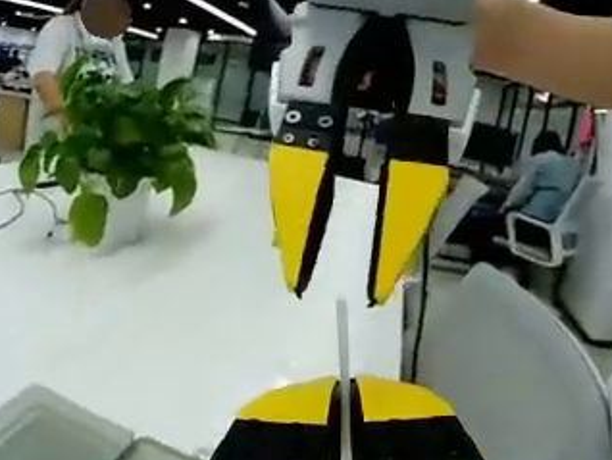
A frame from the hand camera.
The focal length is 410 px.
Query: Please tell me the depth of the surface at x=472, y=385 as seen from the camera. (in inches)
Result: 13.8 in
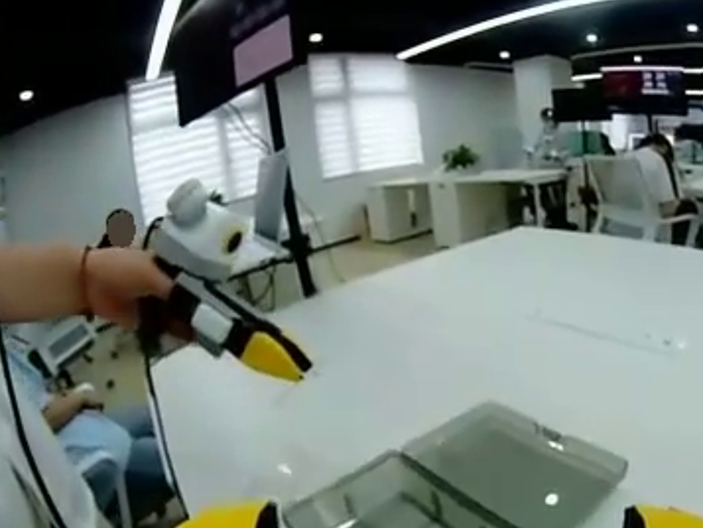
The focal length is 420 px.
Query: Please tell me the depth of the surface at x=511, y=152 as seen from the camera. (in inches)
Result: 252.4 in
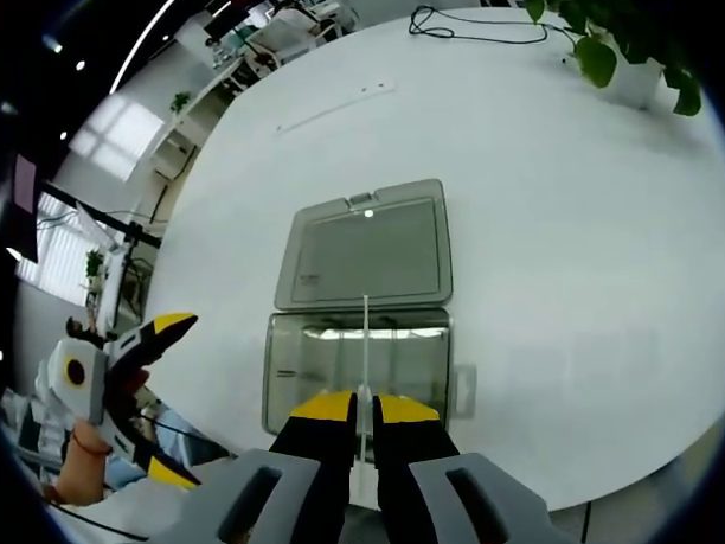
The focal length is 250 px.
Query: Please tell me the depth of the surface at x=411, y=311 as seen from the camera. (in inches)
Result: 6.8 in
